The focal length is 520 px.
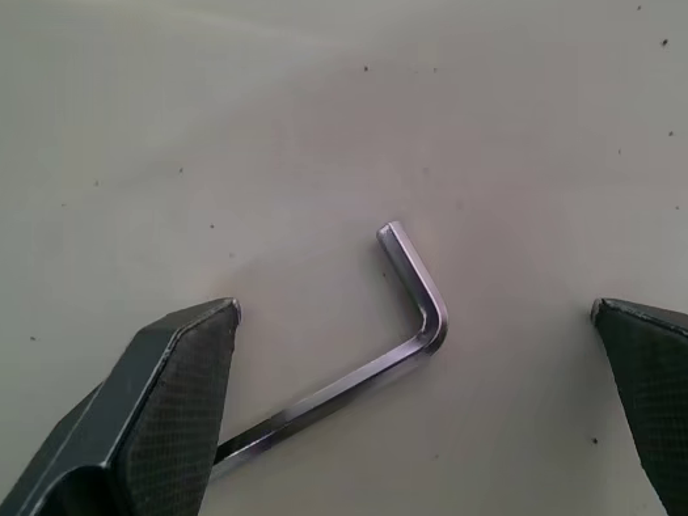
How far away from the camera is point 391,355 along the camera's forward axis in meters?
0.100

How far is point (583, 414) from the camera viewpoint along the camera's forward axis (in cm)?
9.8

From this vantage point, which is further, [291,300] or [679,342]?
[291,300]

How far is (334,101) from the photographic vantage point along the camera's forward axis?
4.58 inches

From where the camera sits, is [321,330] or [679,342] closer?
[679,342]

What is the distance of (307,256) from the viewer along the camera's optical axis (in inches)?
4.25

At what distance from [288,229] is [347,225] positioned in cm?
1.2

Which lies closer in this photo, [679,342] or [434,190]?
[679,342]

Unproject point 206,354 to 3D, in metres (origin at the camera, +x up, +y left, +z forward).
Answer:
(-0.015, 0.021, 0.081)

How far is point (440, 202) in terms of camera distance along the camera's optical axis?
0.361 ft

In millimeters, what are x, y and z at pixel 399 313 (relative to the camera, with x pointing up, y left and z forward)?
(-11, -11, 104)

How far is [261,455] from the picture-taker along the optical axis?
9.6cm

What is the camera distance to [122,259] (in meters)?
0.108

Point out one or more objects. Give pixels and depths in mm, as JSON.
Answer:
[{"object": "loose hex key", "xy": [370, 364], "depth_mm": 100}]

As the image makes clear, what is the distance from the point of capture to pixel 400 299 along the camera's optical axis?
104mm

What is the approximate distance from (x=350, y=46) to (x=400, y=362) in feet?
0.235

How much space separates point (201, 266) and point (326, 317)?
2.8cm
